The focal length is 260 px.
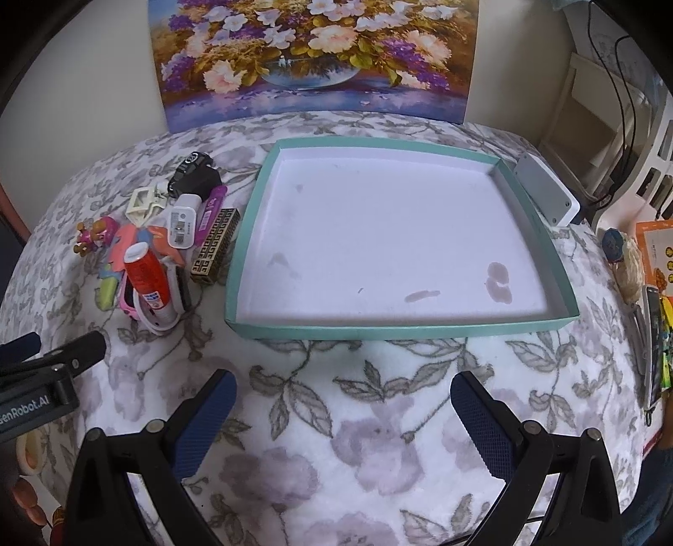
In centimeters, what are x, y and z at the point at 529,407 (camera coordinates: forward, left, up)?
(15.3, -15.2, -9.1)

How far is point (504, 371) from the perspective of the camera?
16.9 centimetres

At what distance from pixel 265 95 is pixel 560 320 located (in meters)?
0.533

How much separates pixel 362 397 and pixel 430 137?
1.250ft

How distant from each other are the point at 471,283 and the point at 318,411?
0.162 meters

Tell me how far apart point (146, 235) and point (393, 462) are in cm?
28.7

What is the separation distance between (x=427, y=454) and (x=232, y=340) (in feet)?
0.540

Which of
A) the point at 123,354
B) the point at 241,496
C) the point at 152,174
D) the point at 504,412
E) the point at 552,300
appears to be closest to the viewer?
the point at 504,412

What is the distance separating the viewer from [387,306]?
19.5 centimetres

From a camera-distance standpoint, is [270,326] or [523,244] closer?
[270,326]

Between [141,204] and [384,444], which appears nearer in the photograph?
[384,444]

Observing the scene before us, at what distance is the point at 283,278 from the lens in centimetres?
20.6

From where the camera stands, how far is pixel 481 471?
0.437ft

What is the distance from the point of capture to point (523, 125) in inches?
15.46

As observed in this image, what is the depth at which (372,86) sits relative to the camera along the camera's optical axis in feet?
1.096

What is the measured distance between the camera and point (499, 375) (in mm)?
168

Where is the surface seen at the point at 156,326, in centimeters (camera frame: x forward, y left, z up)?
(17.1, 15.2, -2.5)

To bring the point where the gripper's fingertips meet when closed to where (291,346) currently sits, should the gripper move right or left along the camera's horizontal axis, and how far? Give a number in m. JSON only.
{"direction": "left", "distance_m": 0.038}

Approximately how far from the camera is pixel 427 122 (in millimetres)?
365

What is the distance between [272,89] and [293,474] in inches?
20.97

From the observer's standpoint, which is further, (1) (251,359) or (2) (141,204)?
(2) (141,204)

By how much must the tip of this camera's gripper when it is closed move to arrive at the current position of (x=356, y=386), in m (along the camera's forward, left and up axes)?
(0.039, -0.009, -0.026)

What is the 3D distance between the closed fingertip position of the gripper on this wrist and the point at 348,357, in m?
0.050

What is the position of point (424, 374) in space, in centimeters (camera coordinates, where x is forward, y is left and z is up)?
(17.1, -5.9, -5.7)

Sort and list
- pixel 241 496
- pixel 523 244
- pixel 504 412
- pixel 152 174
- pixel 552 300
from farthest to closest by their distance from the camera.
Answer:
pixel 152 174 → pixel 523 244 → pixel 552 300 → pixel 241 496 → pixel 504 412

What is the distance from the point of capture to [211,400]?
0.081 metres

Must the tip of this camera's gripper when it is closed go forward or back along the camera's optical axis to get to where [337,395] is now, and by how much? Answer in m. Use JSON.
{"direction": "forward", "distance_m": 0.036}
